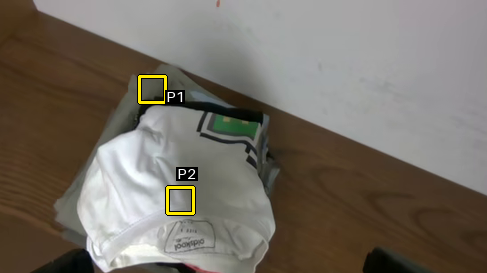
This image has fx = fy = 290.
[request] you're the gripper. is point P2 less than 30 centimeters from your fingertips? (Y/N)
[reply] Y
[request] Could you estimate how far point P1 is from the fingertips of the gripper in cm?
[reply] 41
